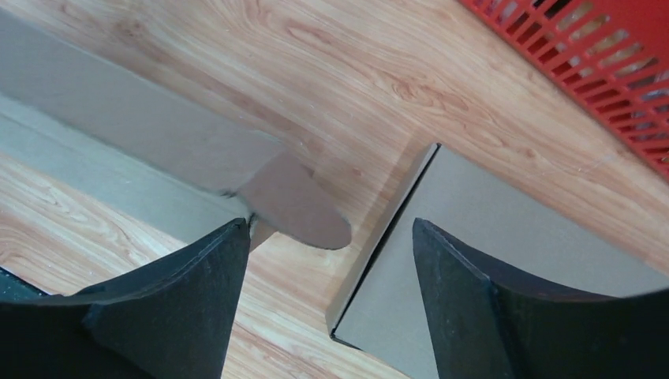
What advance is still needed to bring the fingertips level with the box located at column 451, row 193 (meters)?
It's 0.097 m.

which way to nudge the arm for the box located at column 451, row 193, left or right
Easy: right.

